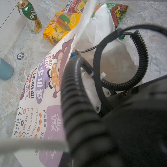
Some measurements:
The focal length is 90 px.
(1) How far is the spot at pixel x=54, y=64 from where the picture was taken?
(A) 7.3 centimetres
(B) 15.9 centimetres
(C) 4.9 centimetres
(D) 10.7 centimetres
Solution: B
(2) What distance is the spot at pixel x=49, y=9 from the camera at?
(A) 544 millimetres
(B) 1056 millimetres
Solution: A
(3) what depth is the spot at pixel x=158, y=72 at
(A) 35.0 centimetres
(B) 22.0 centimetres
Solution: A
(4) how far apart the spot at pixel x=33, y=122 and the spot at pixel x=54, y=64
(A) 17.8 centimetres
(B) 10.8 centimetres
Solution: B
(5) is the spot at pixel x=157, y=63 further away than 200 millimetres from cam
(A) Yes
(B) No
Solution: A
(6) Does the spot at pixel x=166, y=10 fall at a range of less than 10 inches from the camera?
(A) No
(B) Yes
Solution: A
